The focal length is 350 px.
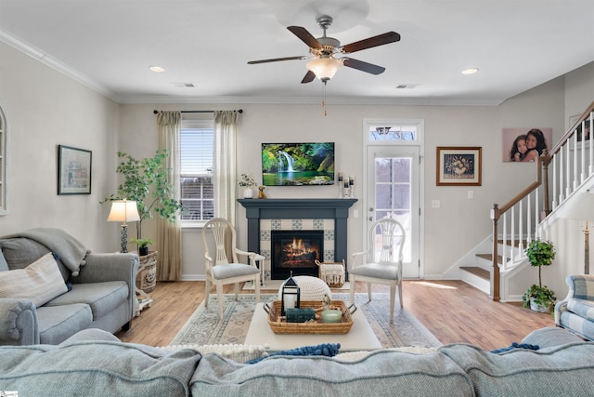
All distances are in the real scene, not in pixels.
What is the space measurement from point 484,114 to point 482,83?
38.0 inches

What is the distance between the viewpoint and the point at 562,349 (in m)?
0.94

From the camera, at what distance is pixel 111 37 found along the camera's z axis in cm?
306

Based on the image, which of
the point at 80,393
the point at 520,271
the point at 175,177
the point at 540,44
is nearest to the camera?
the point at 80,393

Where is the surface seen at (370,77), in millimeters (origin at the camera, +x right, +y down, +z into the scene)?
(878, -1436, 4148)

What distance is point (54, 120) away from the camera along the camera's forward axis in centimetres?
366

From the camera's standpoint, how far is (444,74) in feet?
13.4

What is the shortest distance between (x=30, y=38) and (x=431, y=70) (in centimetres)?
396

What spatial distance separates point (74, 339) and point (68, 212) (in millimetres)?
3378

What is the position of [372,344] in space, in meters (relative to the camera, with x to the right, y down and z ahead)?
(0.47, 0.91, 2.18)

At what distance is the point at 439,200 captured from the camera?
5.22 metres

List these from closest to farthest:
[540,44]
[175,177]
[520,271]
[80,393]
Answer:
[80,393]
[540,44]
[520,271]
[175,177]

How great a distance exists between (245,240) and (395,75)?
302 cm

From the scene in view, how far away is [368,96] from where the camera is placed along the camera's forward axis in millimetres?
5016

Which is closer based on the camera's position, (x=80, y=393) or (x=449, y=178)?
(x=80, y=393)

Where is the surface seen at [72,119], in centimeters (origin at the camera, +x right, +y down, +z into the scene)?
(-257, -90, 399)

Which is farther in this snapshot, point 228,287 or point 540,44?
point 228,287

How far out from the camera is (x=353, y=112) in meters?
5.17

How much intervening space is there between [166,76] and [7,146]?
5.76 feet

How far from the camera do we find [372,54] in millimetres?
3477

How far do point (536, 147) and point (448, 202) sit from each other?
5.07 ft

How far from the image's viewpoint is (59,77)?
376cm

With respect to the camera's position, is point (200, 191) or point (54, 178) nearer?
point (54, 178)
